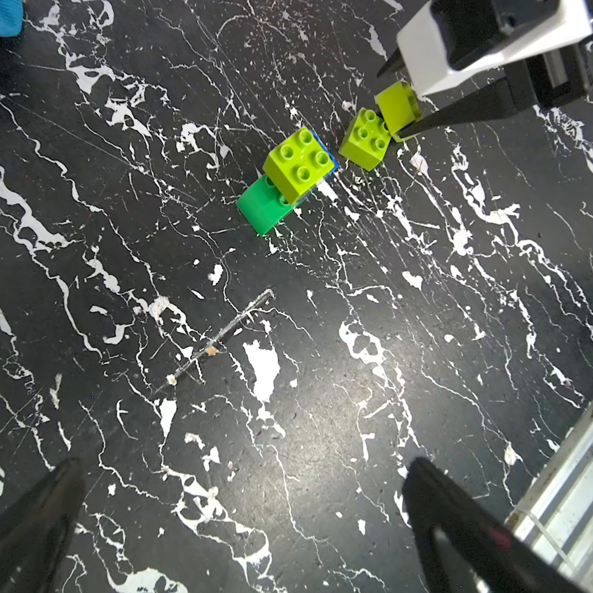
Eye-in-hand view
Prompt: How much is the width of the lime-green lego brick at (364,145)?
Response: I'd say 3.4 cm.

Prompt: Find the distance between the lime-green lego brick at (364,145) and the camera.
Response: Roughly 26.2 cm from the viewpoint.

